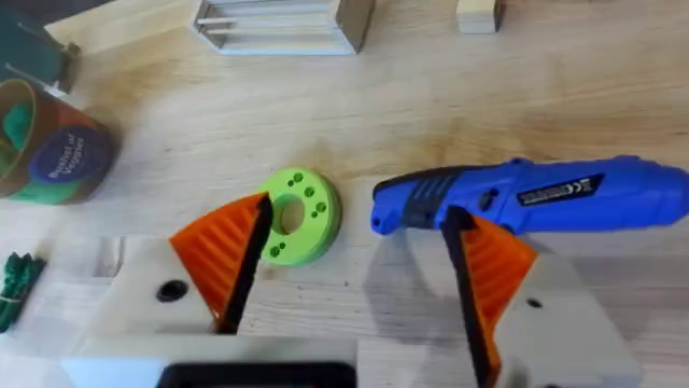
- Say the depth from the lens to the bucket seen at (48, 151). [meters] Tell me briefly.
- Roughly 0.422m from the viewpoint.
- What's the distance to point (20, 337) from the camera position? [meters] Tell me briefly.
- Roughly 0.474m.
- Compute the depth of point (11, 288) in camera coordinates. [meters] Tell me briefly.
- About 0.474m.
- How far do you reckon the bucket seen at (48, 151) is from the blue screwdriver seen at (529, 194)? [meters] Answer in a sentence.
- They're about 0.471m apart.
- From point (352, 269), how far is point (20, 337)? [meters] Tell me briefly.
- Looks like 0.437m.
